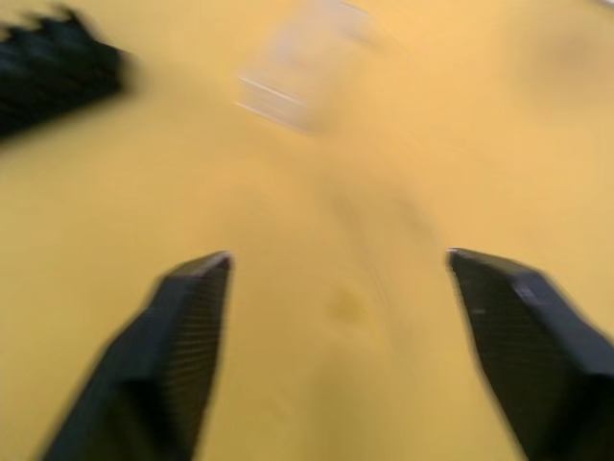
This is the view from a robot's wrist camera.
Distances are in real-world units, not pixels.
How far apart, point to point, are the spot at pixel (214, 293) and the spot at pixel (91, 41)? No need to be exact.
About 18 cm.
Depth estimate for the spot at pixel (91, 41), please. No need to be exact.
About 19 cm.
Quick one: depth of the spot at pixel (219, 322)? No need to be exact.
About 9 cm.
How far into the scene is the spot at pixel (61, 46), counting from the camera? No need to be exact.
About 19 cm.
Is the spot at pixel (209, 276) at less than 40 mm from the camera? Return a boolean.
False
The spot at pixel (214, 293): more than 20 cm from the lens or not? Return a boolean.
False
